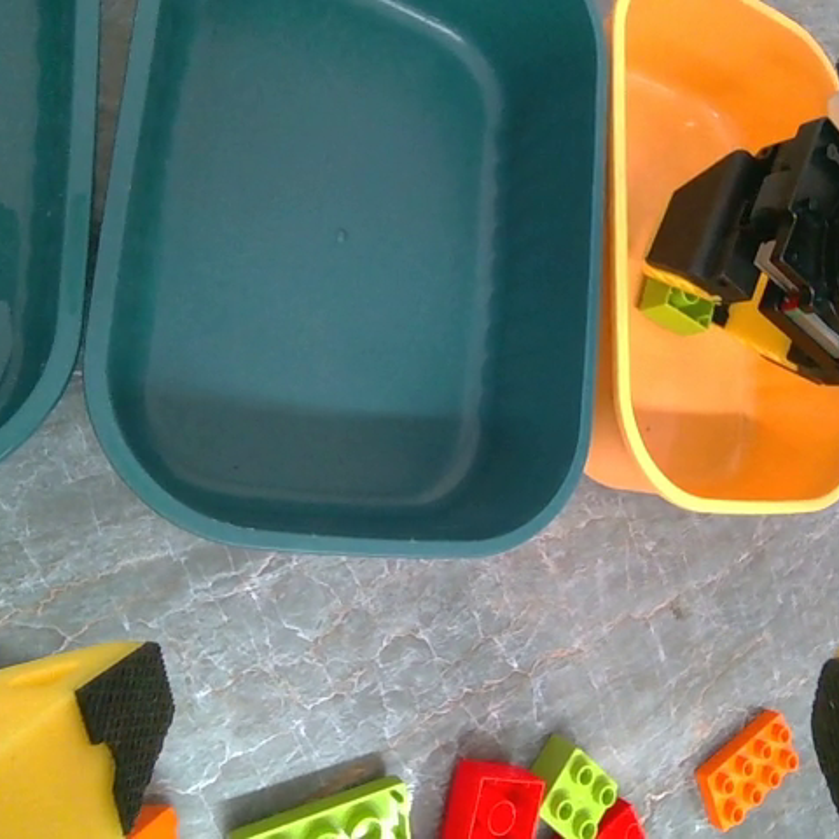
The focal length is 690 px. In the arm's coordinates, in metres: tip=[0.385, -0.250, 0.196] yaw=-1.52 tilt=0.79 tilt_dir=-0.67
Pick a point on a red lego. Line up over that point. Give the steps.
Red lego: pixel (493, 799)
Going straight down, the gripper lands at: (218, 569)
Gap right in the image ≈ 0.102 m
Gap up in the image ≈ -0.095 m
Image right, in the arm's axes = (cos(yaw), sin(yaw)) = (cos(-1.52), sin(-1.52)) = (0.051, -0.999)
Image up, in the arm's axes = (-sin(yaw), cos(yaw)) = (0.999, 0.051)
Move = gap right · image right + gap up · image up = 0.102 · (0.051, -0.999) + (-0.095) · (0.999, 0.051) = (-0.090, -0.107) m
Goal = tip + move = (0.385, -0.250) + (-0.090, -0.107) = (0.295, -0.357) m
Length of the move = √((-0.090)² + (-0.107)²) = 0.140 m
Lined up to begin with (within 0.02 m)? 0.140 ≥ 0.02, so no
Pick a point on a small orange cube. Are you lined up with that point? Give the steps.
Small orange cube: pixel (754, 764)
Going straight down, the gripper lands at: (218, 569)
Gap right in the image ≈ 0.265 m
Gap up in the image ≈ -0.116 m
Image right, in the arm's axes = (cos(yaw), sin(yaw)) = (cos(-1.52), sin(-1.52)) = (0.051, -0.999)
Image up, in the arm's axes = (-sin(yaw), cos(yaw)) = (0.999, 0.051)
Move = gap right · image right + gap up · image up = 0.265 · (0.051, -0.999) + (-0.116) · (0.999, 0.051) = (-0.102, -0.271) m
Goal = tip + move = (0.385, -0.250) + (-0.102, -0.271) = (0.283, -0.521) m
Length of the move = √((-0.102)² + (-0.271)²) = 0.290 m
Lined up (within 0.02 m)? 0.290 ≥ 0.02, so no
